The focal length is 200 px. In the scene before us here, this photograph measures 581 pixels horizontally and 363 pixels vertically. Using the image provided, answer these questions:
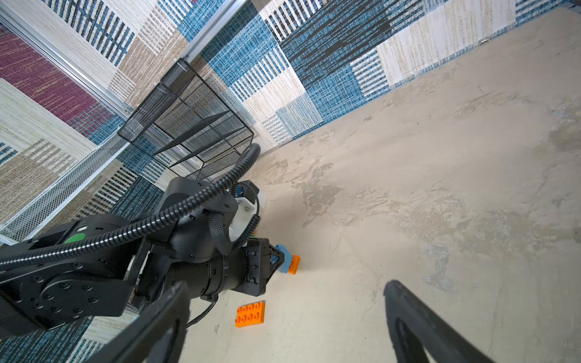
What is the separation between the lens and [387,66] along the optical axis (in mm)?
544

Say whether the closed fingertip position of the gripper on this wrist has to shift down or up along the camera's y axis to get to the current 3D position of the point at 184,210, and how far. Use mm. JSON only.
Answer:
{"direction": "up", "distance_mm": 28}

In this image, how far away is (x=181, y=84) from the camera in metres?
0.608

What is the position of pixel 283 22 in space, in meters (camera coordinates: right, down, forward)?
(-0.009, -0.377, 0.525)

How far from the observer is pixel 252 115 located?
0.728 meters

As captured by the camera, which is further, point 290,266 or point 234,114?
point 234,114

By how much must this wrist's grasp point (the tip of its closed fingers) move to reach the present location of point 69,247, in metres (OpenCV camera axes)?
(-0.167, -0.002, 0.060)

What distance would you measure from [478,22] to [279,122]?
0.544 metres

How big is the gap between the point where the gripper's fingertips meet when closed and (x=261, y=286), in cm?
19.4

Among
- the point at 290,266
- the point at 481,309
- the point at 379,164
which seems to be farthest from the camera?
the point at 379,164

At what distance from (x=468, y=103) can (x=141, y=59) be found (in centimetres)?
86.7

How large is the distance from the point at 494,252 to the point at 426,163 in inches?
6.35

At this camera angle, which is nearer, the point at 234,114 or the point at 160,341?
the point at 160,341

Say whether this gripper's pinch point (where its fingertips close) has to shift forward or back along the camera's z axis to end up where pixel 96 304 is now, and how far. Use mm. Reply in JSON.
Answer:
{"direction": "forward", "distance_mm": 75}

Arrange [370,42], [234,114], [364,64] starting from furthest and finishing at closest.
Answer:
[234,114] > [364,64] > [370,42]

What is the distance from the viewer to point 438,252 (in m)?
0.276

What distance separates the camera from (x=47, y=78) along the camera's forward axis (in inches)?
25.48

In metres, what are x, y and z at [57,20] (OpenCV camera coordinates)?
(-0.683, -0.440, 0.604)

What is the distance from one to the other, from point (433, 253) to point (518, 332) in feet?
0.312

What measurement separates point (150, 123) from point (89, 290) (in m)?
0.652

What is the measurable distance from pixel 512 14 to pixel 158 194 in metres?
1.143

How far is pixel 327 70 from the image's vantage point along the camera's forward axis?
1.904 feet

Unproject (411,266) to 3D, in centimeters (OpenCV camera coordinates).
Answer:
(17.4, 11.3, 28.5)

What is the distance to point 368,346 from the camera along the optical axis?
262 millimetres

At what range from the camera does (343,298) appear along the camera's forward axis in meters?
0.314

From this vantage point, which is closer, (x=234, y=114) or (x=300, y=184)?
(x=300, y=184)

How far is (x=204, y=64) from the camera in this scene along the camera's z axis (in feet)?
2.076
